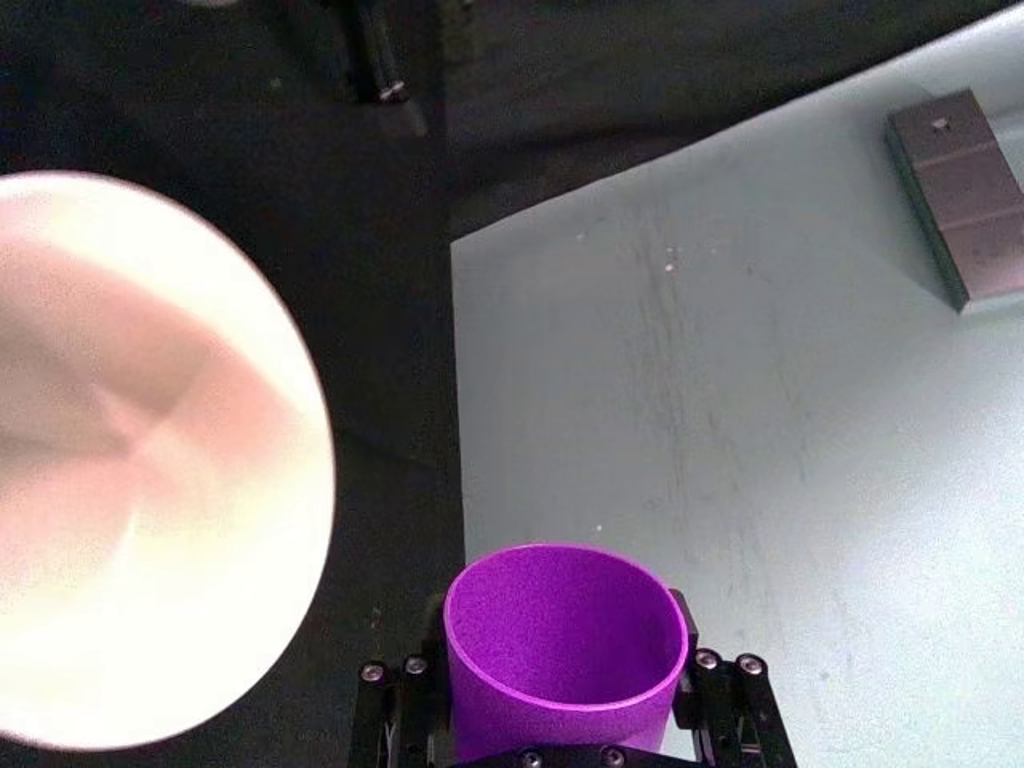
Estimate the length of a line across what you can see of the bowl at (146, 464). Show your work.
True size ≈ 13.4 cm
Edges: (167, 738), (168, 202)
Size in the image = √((168 − 167)² + (738 − 202)²) = 536 px
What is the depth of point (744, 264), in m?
0.800
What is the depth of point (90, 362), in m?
0.200
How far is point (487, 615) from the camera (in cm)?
15.5
